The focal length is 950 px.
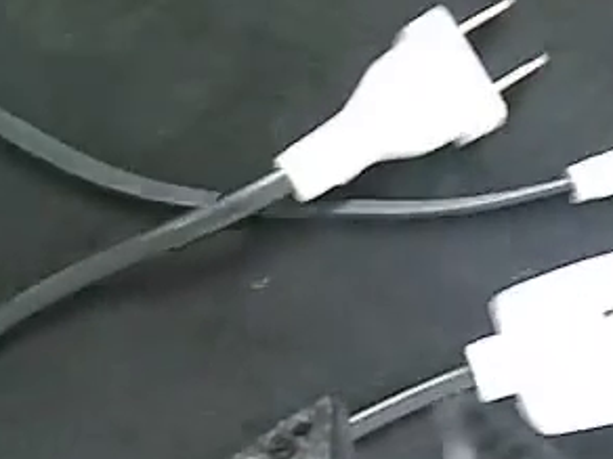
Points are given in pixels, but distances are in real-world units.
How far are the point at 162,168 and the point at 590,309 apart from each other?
0.082 m

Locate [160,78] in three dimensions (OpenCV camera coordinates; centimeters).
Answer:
(-2.6, -2.7, 18.0)

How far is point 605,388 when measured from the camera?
0.168 m

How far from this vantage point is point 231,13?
0.182m

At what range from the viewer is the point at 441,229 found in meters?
0.183

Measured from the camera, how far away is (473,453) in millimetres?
116

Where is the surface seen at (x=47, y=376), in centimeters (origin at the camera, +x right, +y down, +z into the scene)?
(-4.6, 2.6, 17.6)

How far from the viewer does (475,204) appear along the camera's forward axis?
18.3 centimetres

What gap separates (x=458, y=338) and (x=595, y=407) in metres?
0.030

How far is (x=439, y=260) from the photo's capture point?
18.3cm

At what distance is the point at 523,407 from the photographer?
17.4 cm

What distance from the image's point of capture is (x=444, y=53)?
174mm

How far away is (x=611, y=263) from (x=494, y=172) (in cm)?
2.9

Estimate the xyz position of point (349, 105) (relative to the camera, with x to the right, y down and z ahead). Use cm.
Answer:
(0.8, -2.2, 17.4)

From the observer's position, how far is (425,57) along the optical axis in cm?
17.3

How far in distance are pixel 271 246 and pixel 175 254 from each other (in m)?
0.017
